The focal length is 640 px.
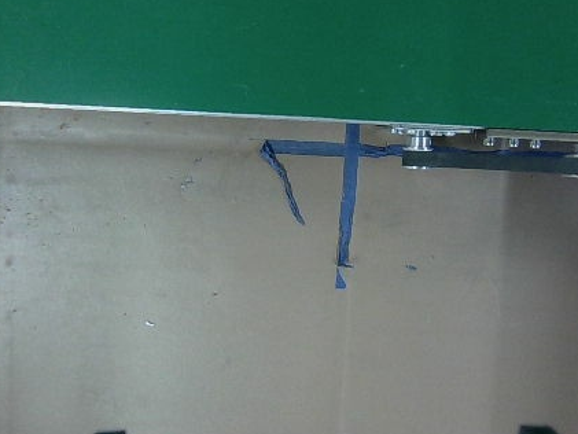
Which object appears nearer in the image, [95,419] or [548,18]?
[548,18]

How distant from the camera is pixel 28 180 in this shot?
455mm

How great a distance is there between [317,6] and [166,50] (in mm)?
94

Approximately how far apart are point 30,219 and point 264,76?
8.12 inches

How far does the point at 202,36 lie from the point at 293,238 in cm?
16.0

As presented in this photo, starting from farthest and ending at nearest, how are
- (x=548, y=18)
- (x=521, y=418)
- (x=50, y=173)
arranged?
(x=521, y=418) > (x=50, y=173) > (x=548, y=18)

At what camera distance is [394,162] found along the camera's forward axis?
464mm

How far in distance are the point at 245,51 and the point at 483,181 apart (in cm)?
20.2

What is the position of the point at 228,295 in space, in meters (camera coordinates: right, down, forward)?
(-0.045, 0.058, 0.470)

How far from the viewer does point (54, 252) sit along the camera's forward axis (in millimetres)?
461

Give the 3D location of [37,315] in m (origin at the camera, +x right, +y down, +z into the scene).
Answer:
(-0.185, 0.072, 0.466)

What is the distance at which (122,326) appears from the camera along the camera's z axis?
46.9 centimetres

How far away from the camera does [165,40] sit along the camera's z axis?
381mm

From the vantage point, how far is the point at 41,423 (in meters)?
0.474

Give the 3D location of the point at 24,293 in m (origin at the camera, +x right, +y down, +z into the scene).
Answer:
(-0.194, 0.056, 0.464)

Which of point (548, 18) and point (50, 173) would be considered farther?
point (50, 173)

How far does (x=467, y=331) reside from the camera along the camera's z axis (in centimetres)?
47.9

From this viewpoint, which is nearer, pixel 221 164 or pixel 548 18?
pixel 548 18

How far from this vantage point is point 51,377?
47.1cm

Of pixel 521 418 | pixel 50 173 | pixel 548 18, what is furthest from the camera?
pixel 521 418

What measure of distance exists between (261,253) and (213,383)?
10.5 centimetres

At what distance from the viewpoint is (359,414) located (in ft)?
1.581

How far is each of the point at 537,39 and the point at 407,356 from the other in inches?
9.37
